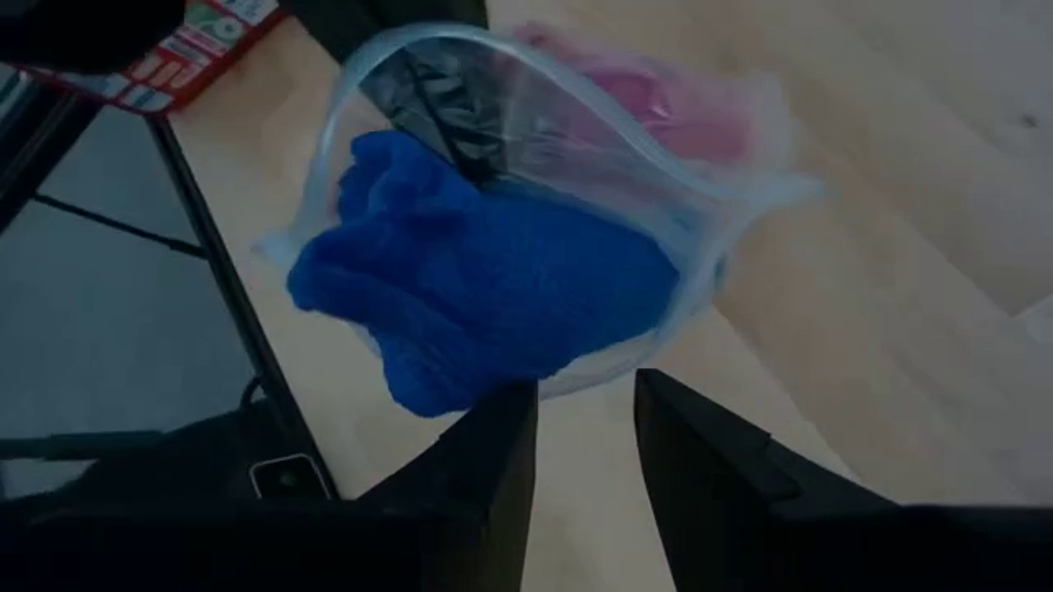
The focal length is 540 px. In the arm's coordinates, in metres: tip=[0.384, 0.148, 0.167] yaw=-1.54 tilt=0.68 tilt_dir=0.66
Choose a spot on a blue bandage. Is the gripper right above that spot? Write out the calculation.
Blue bandage: pixel (477, 288)
Spot straight below the gripper: (701, 391)
Offset right in the image ≈ -0.016 m
Offset up in the image ≈ 0.020 m
Image right, in the arm's axes = (cos(yaw), sin(yaw)) = (cos(-1.54), sin(-1.54)) = (0.031, -1.000)
Image up, in the arm's axes = (-sin(yaw), cos(yaw)) = (1.000, 0.031)
Move = offset right × image right + offset up × image up = -0.016 × (0.031, -1.000) + 0.020 × (1.000, 0.031) = (0.020, 0.017) m
New position = tip + move = (0.384, 0.148) + (0.020, 0.017) = (0.404, 0.165) m
Length of the move = √(0.020² + 0.017²) = 0.026 m
Lined up (within 0.02 m)? 0.026 ≥ 0.02, so no
